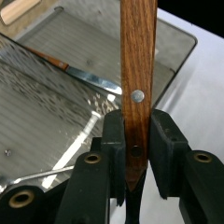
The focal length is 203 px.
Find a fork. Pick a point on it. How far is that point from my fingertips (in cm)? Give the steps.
Where the fingertips would meet: pixel (135, 125), depth ~ 11.4 cm
Fork: pixel (136, 70), depth ~ 7.8 cm
Forward = object depth - fingertip depth = 7.8 - 11.4 = -3.6 cm
Right of the fingertips ~ -0.3 cm
Down from the fingertips ~ -2.3 cm
Straight-line distance = sqrt(forward**2 + right**2 + down**2) = sqrt((-3.6)**2 + (-0.3)**2 + (-2.3)**2) = 4.3 cm
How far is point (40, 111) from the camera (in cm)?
28.9
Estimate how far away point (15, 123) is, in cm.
27.7
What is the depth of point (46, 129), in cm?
27.8
